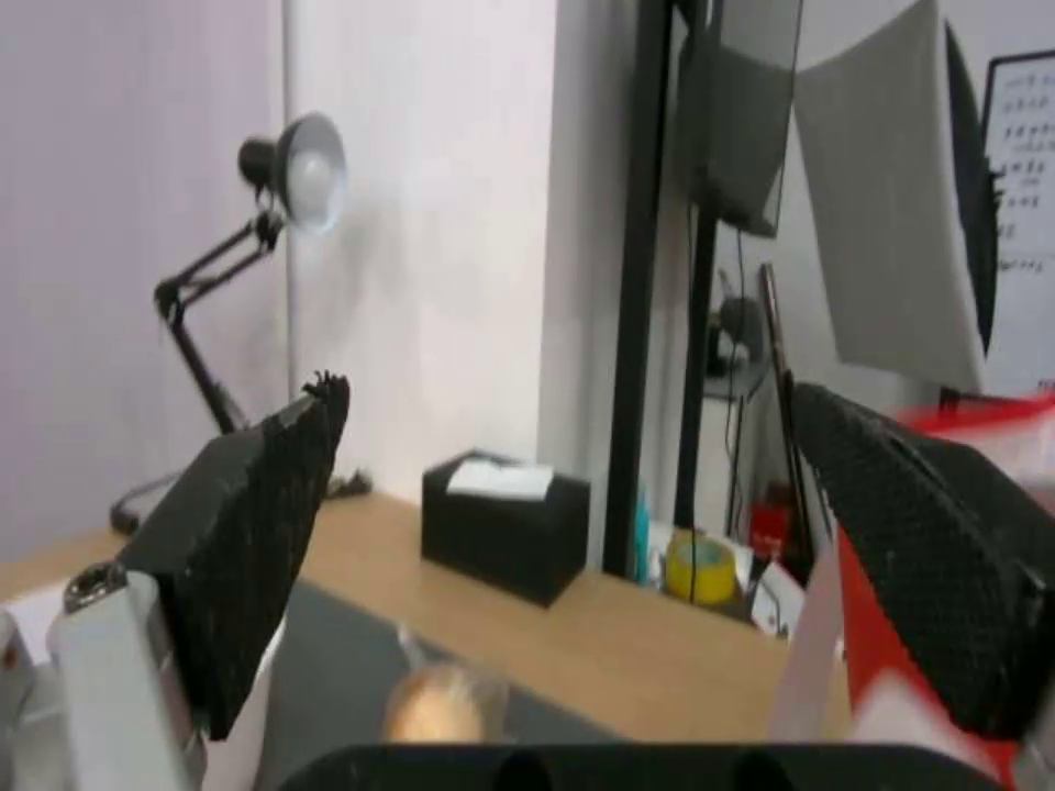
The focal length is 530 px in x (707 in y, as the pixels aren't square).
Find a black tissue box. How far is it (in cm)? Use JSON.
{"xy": [518, 545], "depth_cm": 66.0}
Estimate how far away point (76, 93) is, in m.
0.948
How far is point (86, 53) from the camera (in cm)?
95.1
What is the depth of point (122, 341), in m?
1.067
